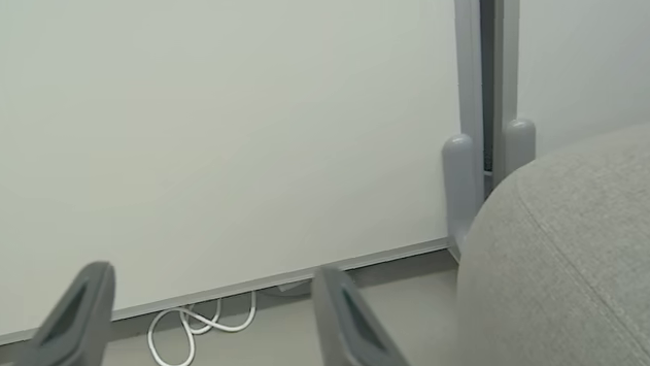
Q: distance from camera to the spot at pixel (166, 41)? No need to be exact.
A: Approx. 62 cm.
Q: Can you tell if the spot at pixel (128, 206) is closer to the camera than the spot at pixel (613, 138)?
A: No.
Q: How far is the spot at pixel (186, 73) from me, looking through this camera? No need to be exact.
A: Approx. 64 cm.
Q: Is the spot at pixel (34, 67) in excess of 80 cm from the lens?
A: No.
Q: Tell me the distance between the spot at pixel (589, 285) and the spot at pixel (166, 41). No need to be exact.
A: Approx. 51 cm.
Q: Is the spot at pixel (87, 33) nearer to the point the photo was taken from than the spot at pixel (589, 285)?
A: No.
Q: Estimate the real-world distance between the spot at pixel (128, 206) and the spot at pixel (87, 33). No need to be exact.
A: Approx. 24 cm.
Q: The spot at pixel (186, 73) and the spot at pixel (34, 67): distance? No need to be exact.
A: Approx. 19 cm.
